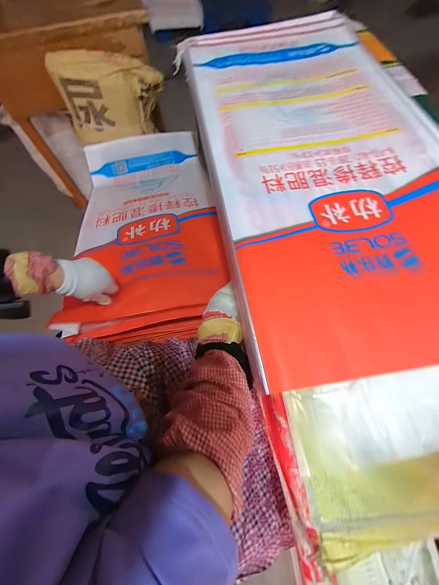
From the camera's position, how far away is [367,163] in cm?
43.9

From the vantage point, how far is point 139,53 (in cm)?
77.8

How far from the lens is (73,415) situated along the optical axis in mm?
194

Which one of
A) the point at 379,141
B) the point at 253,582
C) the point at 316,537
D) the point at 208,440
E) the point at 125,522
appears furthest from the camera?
the point at 253,582

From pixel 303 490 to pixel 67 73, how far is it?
3.733ft

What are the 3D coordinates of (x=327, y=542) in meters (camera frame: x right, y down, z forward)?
(0.117, 0.271, 0.249)

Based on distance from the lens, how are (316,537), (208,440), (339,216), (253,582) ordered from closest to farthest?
(208,440)
(316,537)
(339,216)
(253,582)

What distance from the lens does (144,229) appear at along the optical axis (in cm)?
62.1

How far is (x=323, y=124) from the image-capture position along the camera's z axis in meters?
0.486

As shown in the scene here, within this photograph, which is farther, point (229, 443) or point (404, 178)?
point (404, 178)

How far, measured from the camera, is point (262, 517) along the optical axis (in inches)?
15.22

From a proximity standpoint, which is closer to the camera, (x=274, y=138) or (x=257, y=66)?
(x=274, y=138)

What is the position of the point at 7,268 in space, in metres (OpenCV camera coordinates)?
(-0.310, -0.035, 0.336)

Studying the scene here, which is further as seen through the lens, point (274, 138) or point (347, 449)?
point (274, 138)

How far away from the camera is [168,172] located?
2.964 ft

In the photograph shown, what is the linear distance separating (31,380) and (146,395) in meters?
0.174

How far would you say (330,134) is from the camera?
1.551 feet

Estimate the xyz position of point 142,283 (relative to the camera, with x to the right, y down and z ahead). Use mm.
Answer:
(-169, -20, 509)

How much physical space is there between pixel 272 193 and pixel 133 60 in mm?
732

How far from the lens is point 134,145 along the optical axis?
0.913 m

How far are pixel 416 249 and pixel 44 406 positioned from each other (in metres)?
0.504

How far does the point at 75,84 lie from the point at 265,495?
1.183m

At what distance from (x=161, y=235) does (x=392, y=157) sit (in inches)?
20.35
